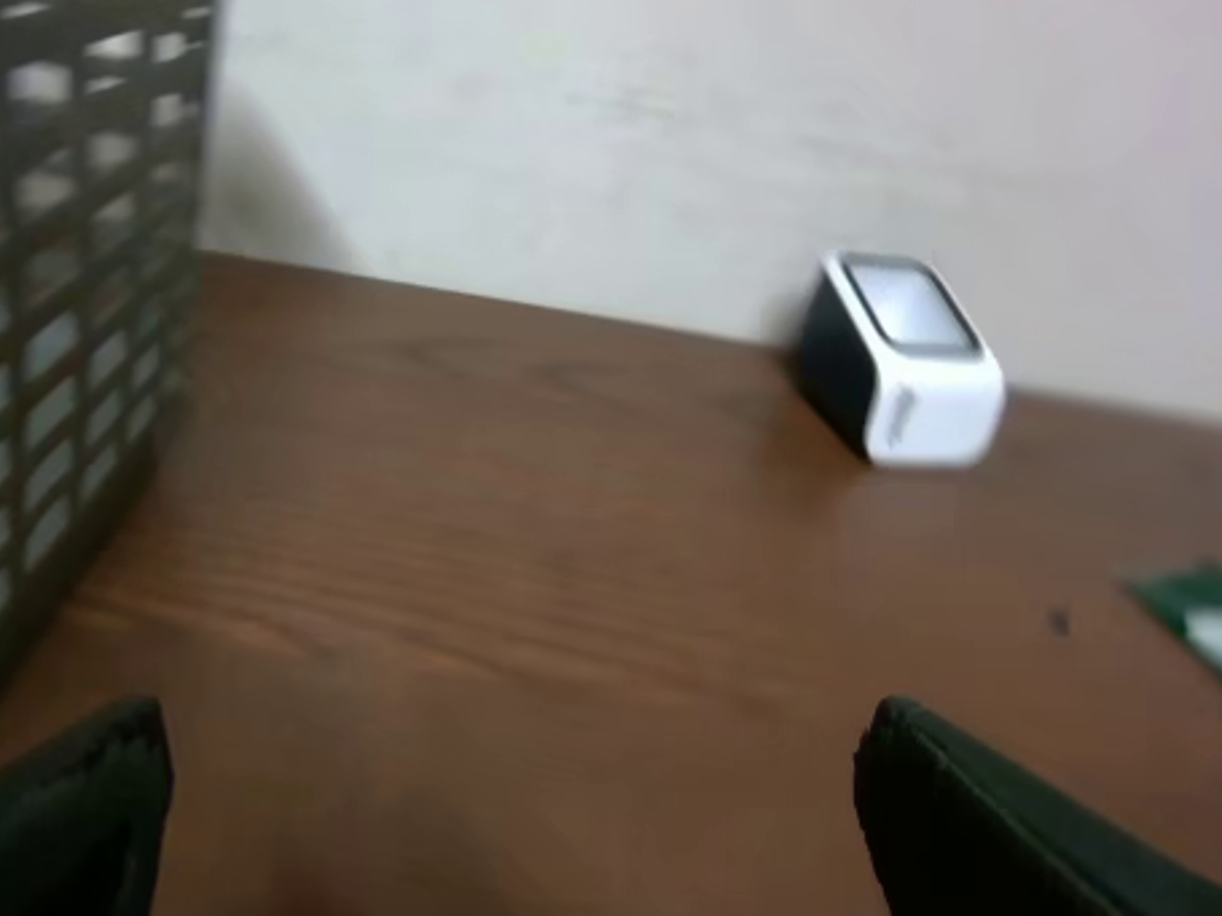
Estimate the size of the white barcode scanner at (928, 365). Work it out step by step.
Actual size ≈ 11.5 cm
Opposite edges: (802, 348), (1001, 376)
Size in the image = sqrt((1001 - 802)^2 + (376 - 348)^2) = 201 px
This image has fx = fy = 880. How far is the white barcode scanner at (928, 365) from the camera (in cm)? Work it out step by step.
Depth = focal length * actual size / size in the image = 880 * 11.5 / 201 = 50.3 cm
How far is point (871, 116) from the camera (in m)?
0.555
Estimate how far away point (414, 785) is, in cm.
28.1
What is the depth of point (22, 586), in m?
0.270
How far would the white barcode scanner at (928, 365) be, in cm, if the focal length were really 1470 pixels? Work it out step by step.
Depth = focal length * actual size / size in the image = 1470 * 11.5 / 201 = 84.1 cm
